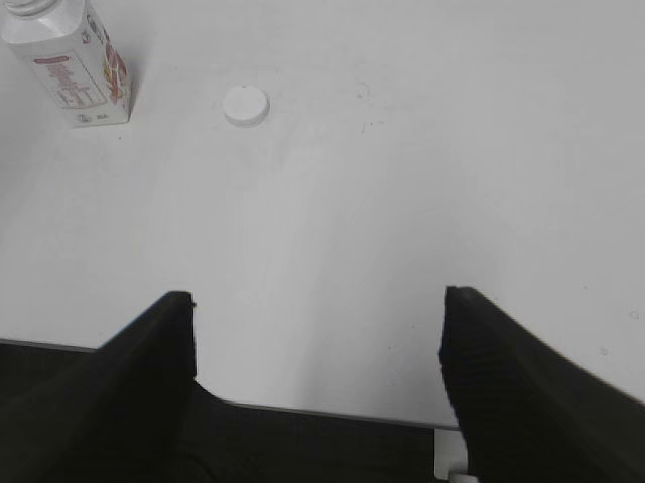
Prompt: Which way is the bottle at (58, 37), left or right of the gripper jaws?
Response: left

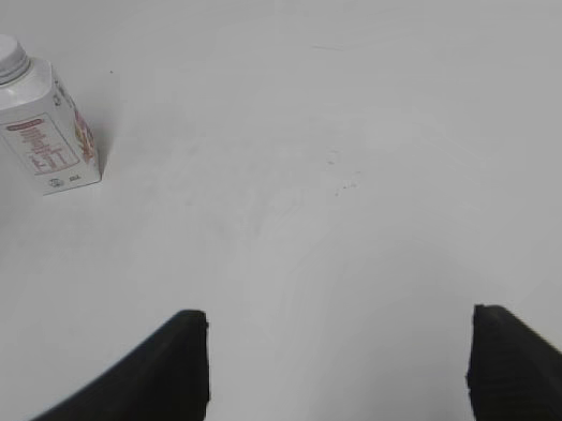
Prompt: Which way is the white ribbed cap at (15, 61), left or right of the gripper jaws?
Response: left

